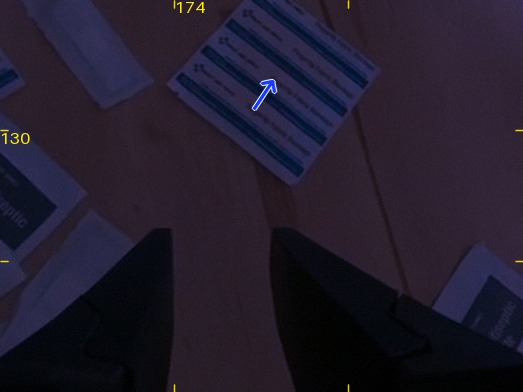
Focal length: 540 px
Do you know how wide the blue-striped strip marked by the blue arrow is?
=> ~60 millimeters.
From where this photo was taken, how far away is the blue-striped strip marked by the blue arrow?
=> ~205 millimeters.
